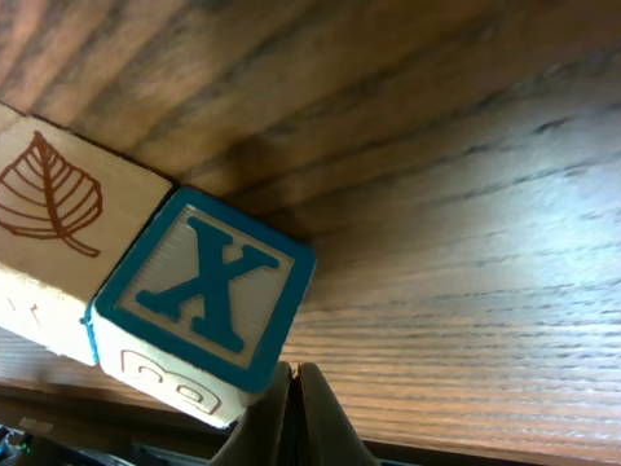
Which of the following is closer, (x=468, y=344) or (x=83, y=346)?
(x=83, y=346)

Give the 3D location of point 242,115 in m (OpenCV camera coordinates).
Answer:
(-0.011, -0.018, 0.065)

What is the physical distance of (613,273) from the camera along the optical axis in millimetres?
68

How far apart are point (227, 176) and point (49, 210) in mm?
31

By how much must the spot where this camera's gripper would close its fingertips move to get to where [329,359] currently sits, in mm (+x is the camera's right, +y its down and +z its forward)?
(10, 2, 27)

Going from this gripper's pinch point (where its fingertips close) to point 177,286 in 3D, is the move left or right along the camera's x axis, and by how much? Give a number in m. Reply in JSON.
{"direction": "left", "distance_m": 0.018}

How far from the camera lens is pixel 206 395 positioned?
0.07 meters

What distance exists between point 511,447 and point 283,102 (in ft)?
0.42

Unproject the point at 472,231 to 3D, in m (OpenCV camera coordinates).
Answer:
(0.026, 0.000, 0.070)

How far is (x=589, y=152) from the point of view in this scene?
5.4cm

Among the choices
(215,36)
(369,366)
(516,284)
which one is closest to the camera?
(215,36)

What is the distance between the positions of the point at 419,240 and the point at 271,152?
30 millimetres

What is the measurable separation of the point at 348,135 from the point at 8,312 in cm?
6.9

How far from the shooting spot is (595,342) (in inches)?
3.23

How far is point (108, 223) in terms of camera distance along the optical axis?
0.237ft

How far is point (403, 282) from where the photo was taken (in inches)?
3.34

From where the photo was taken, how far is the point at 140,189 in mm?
77

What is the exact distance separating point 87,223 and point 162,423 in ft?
0.67

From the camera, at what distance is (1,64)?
7.0 centimetres

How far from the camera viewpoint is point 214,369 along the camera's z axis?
6.6 cm

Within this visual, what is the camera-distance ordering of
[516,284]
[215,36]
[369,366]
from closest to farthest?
1. [215,36]
2. [516,284]
3. [369,366]

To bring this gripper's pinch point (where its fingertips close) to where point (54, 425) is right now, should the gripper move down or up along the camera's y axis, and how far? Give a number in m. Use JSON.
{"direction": "down", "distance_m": 0.097}

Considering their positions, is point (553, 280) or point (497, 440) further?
point (497, 440)

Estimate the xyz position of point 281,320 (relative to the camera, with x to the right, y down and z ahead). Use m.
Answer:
(-0.005, 0.015, 0.074)

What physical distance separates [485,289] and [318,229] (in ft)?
0.11

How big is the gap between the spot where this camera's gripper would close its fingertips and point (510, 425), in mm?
69
